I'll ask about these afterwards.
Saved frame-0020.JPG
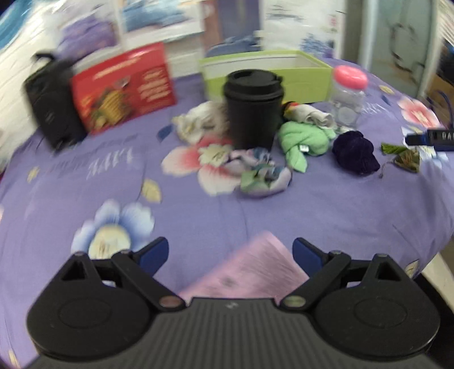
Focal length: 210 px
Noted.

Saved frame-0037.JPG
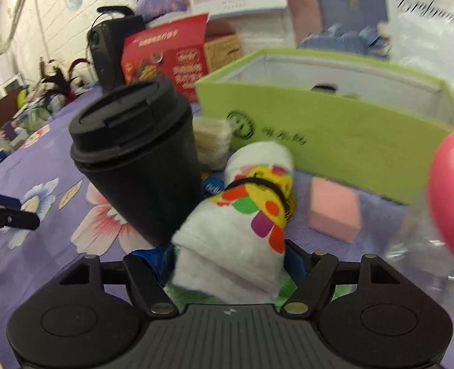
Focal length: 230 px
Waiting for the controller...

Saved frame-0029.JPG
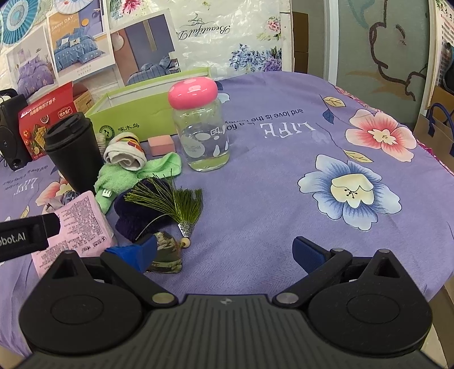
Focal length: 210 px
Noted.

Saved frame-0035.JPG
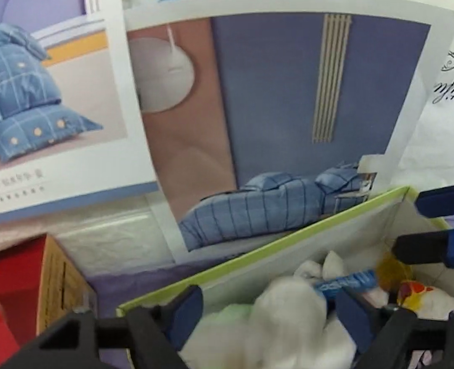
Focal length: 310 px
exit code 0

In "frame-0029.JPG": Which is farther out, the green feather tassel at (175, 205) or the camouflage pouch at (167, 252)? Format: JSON {"estimate": "green feather tassel"}
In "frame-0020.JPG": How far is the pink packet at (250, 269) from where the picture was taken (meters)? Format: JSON {"estimate_m": 0.195}
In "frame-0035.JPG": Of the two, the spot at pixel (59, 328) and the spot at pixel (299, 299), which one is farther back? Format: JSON {"estimate": "spot at pixel (299, 299)"}
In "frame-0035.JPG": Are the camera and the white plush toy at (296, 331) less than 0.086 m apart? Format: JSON {"estimate": false}
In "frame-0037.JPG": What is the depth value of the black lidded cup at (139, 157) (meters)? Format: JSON {"estimate_m": 0.112}
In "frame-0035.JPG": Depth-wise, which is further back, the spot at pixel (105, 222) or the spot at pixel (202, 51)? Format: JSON {"estimate": "spot at pixel (105, 222)"}
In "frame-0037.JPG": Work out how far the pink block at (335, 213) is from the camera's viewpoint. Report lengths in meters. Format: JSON {"estimate_m": 0.161}
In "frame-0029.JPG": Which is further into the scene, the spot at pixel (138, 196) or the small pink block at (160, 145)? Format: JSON {"estimate": "small pink block at (160, 145)"}
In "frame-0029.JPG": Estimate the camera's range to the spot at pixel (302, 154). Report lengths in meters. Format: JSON {"estimate_m": 0.308}
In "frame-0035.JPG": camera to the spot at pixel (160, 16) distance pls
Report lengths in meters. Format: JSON {"estimate_m": 0.141}
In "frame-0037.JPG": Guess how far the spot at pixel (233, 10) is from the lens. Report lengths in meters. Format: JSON {"estimate_m": 0.334}
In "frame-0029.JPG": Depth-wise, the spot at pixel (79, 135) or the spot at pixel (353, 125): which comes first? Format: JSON {"estimate": "spot at pixel (79, 135)"}
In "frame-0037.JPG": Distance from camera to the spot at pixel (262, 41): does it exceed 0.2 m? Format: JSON {"estimate": true}
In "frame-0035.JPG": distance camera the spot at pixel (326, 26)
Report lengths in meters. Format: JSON {"estimate_m": 0.141}
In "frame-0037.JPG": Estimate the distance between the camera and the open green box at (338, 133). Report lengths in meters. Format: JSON {"estimate_m": 0.172}
